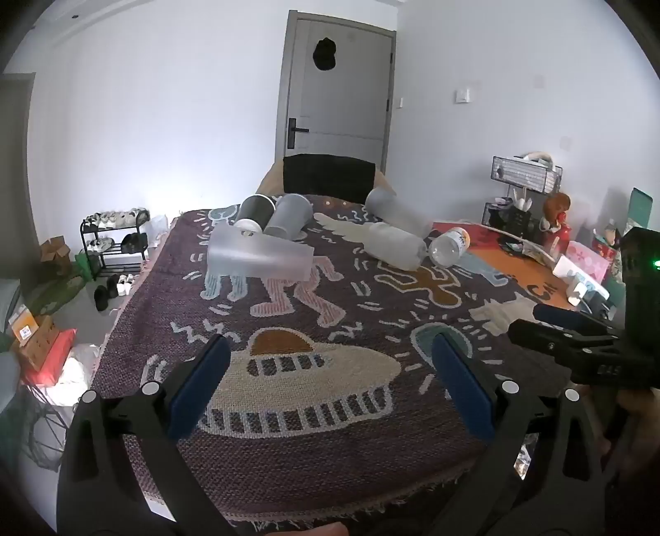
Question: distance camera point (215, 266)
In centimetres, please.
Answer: Roughly 35.0 centimetres.

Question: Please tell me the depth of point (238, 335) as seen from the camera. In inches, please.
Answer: That's 10.8 inches.

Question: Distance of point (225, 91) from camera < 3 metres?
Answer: yes

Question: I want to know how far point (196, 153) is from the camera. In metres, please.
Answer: Estimated at 1.554 metres.

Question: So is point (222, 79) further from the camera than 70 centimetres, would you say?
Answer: yes

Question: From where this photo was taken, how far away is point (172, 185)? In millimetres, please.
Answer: Point (172, 185) sits about 1604 millimetres away.

